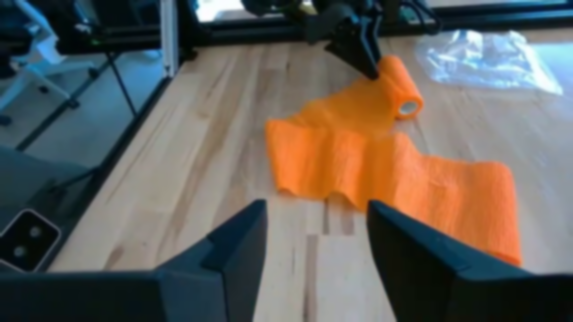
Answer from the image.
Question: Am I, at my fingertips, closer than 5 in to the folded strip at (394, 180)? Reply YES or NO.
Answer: NO

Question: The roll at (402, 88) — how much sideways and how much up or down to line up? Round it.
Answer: 5 in right, 1 in up

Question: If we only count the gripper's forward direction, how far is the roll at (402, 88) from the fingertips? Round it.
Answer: 10 in

